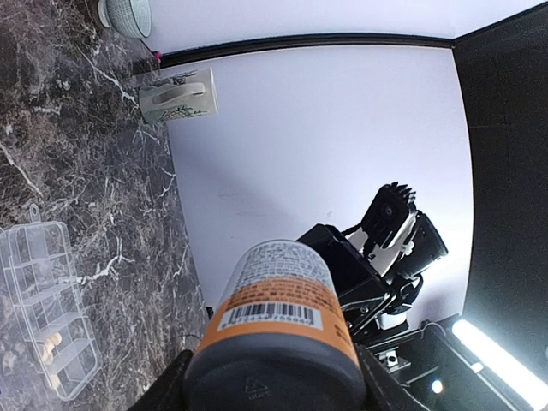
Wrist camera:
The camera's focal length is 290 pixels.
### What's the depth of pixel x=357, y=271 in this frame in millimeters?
249 mm

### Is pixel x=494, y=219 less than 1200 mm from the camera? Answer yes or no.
no

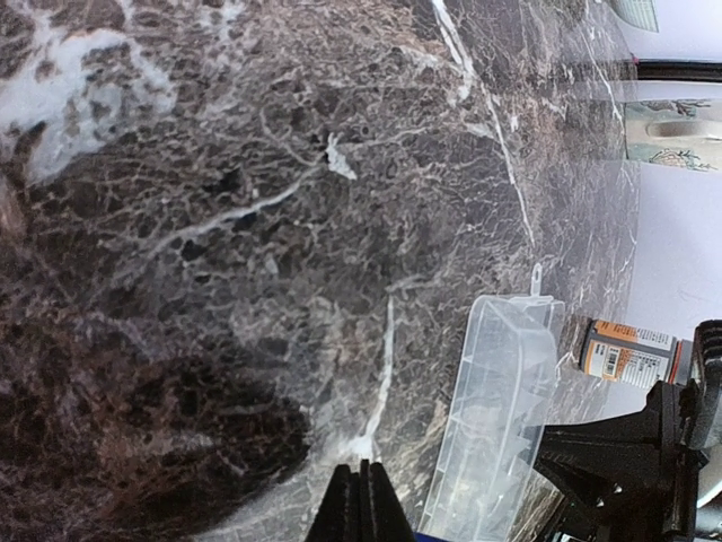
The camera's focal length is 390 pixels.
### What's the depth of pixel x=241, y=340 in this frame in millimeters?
79 mm

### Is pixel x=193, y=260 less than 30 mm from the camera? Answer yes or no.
no

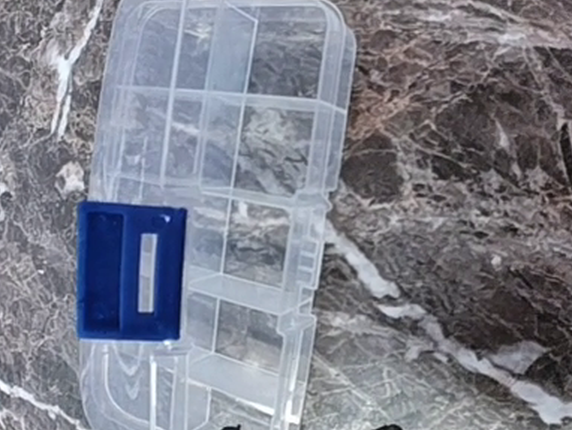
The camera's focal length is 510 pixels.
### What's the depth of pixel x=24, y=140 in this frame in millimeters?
189 mm

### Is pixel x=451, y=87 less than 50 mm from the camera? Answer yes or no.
no

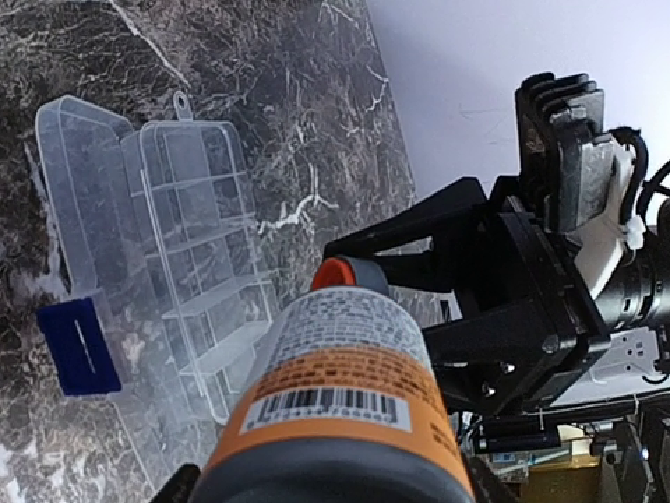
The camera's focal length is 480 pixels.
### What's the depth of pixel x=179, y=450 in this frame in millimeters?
177 mm

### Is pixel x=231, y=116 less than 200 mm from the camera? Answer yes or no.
no

